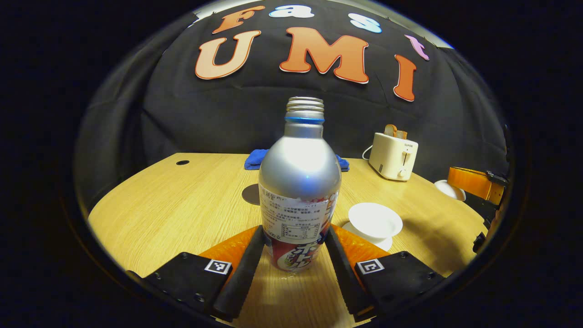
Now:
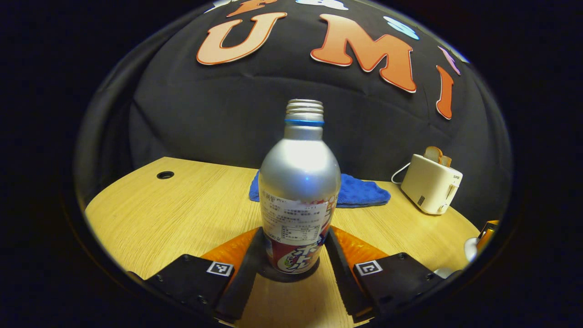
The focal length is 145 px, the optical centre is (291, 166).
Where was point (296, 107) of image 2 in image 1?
moved
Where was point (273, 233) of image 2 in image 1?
on the gripper
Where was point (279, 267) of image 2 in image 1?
moved
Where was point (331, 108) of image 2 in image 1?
hidden
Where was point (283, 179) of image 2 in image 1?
moved
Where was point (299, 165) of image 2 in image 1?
moved
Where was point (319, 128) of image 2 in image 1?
on the gripper
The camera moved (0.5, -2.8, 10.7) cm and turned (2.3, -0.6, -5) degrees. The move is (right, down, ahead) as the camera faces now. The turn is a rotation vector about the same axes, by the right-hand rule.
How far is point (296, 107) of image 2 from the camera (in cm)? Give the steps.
In image 1: it moved, so can't triangulate
Depth by eye ≈ 8.3 cm
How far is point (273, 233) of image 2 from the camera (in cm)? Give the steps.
In image 1: it moves with the camera, so can't triangulate
Depth by eye ≈ 9.9 cm
